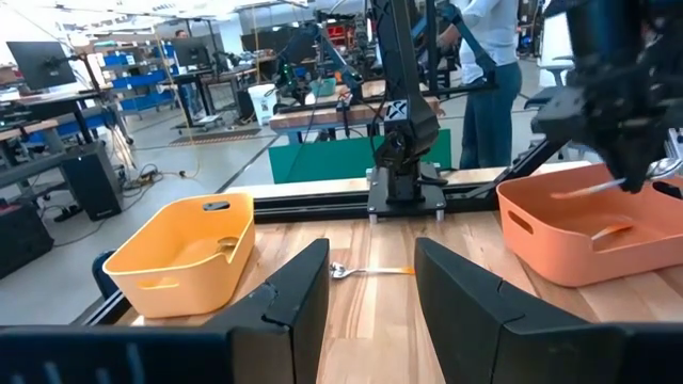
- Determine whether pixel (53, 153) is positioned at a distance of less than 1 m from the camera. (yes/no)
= No.
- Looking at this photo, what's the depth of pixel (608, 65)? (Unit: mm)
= 322
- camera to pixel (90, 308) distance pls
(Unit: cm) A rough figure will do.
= 184
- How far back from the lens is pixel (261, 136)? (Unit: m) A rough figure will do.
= 4.92
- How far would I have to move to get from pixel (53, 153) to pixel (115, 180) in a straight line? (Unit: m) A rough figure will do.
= 0.64
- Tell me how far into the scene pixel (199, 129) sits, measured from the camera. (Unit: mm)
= 5352
